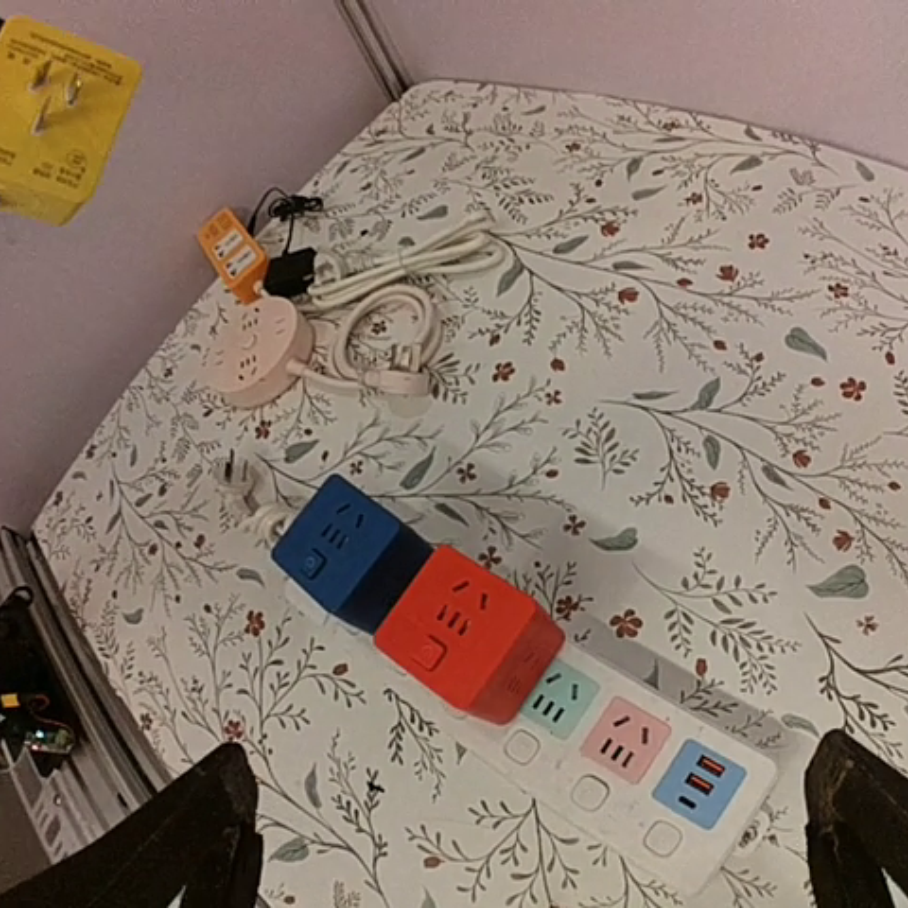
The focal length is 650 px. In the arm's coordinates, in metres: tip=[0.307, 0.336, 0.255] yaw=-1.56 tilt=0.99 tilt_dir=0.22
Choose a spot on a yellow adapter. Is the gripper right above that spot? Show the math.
Yellow adapter: at (34, 137)
Spot straight below the gripper: (668, 782)
Gap right in the image: about -0.152 m
Gap up in the image: about 0.176 m
Image right, in the arm's axes = (cos(yaw), sin(yaw)) = (cos(-1.56), sin(-1.56)) = (0.011, -1.000)
Image up, in the arm's axes = (-sin(yaw), cos(yaw)) = (1.000, 0.011)
Move = gap right * image right + gap up * image up = -0.152 * (0.011, -1.000) + 0.176 * (1.000, 0.011) = (0.174, 0.154) m
New position = tip + move = (0.307, 0.336) + (0.174, 0.154) = (0.481, 0.490) m
Length of the move = sqrt(0.174^2 + 0.154^2) = 0.232 m
Lined up (within 0.02 m)? 0.232 >= 0.02, so no
